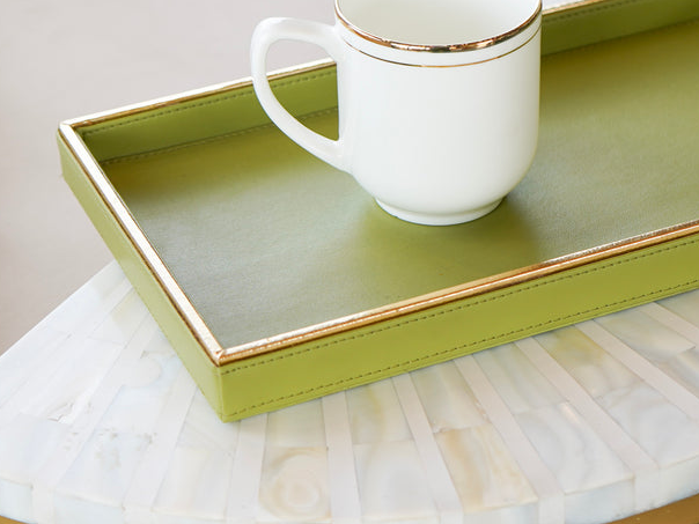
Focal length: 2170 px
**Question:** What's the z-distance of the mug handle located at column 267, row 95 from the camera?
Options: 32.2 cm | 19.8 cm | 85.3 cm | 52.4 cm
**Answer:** 85.3 cm

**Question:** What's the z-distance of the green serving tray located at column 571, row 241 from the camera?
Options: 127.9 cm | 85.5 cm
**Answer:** 85.5 cm

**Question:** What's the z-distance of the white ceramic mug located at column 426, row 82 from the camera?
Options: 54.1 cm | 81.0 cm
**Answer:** 81.0 cm

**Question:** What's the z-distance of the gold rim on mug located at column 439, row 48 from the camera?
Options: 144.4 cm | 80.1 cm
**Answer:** 80.1 cm

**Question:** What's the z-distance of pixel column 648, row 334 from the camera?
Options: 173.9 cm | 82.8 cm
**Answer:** 82.8 cm

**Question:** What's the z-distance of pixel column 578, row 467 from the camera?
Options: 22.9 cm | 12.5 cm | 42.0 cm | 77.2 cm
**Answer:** 77.2 cm

